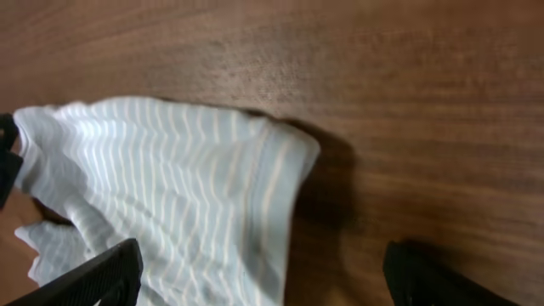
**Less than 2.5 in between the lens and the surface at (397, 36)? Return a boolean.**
False

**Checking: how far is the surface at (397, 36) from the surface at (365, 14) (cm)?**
1.3 cm.

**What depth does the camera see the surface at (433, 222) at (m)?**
0.090 m.

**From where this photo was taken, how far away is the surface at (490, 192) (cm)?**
8.1 cm.

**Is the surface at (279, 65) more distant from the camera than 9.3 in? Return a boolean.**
False

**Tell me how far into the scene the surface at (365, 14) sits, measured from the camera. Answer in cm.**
9.2 cm.

